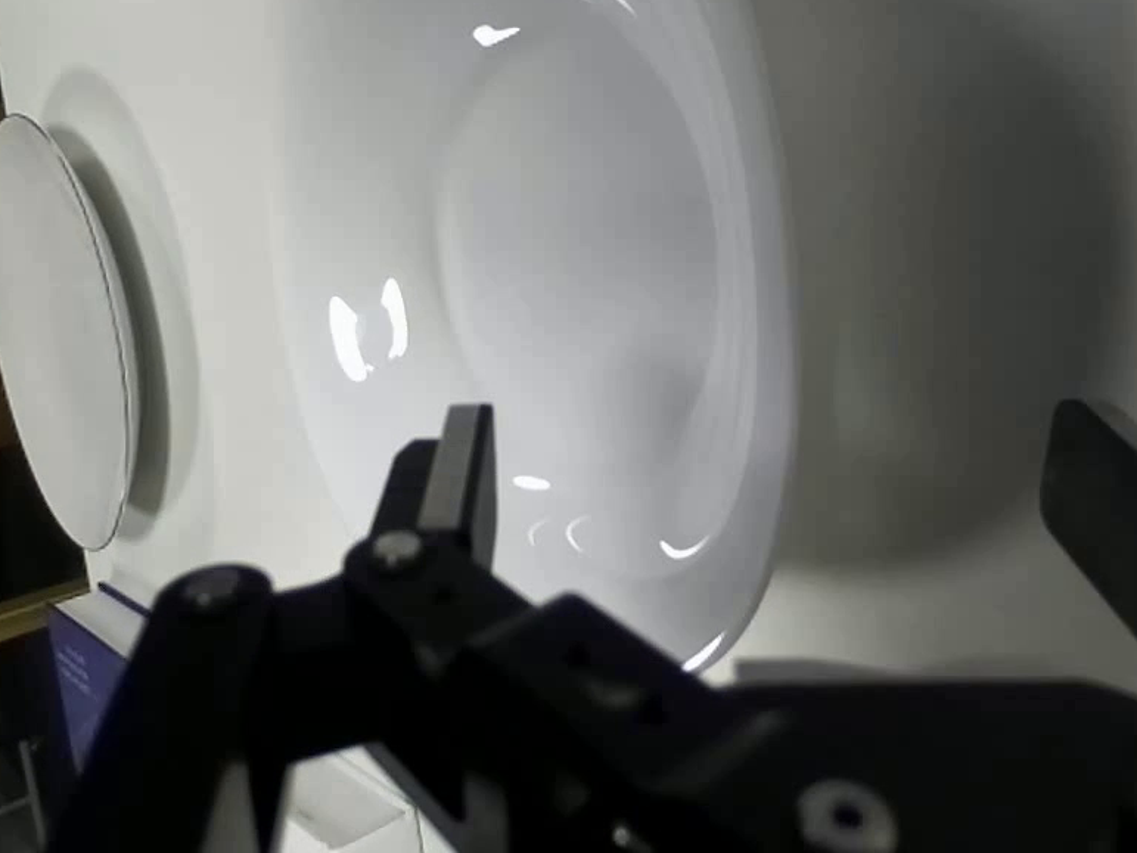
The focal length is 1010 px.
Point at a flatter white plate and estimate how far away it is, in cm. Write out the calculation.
Position in the image: (56, 297)
Edge pixels: (24, 118), (100, 546)
Size in pixels = sqrt((100 - 24)^2 + (546 - 118)^2) = 435 px
Real size: about 24.9 cm
Distance from the camera = focal length * real size / size in pixels = 1010 * 24.9 / 435 = 57.8 cm
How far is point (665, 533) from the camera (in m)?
0.260
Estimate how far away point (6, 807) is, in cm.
445.1
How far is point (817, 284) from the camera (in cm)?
22.5
